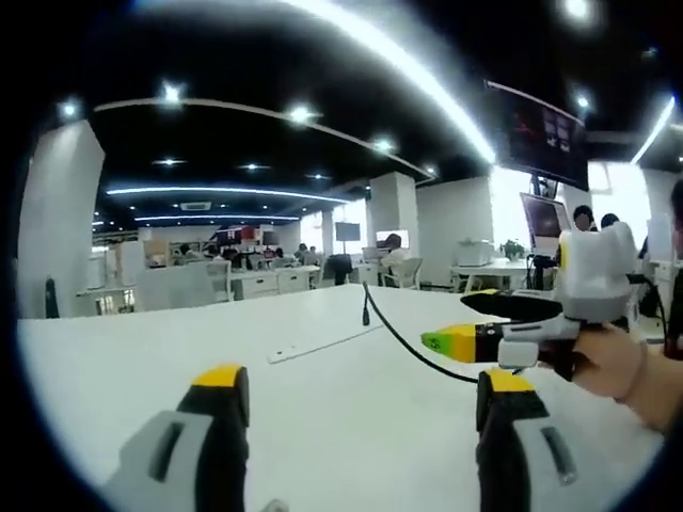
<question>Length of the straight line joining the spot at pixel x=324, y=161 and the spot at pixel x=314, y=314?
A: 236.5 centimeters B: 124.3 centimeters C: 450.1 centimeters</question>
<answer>C: 450.1 centimeters</answer>
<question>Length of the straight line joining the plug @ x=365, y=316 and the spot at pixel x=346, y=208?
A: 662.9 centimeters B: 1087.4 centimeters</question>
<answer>A: 662.9 centimeters</answer>
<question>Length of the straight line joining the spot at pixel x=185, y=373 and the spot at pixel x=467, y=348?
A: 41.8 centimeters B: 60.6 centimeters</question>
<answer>A: 41.8 centimeters</answer>
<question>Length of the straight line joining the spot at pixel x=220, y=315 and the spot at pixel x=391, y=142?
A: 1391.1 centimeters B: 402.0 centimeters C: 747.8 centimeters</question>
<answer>B: 402.0 centimeters</answer>
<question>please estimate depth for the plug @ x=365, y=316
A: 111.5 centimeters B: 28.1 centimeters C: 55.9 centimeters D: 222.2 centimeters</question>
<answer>C: 55.9 centimeters</answer>
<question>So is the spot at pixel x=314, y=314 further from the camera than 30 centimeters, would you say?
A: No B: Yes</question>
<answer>B: Yes</answer>
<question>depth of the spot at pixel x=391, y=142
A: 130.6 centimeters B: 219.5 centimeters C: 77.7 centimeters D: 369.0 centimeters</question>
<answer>D: 369.0 centimeters</answer>
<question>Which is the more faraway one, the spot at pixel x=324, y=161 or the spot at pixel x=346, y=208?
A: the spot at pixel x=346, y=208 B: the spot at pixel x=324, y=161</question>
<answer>A: the spot at pixel x=346, y=208</answer>
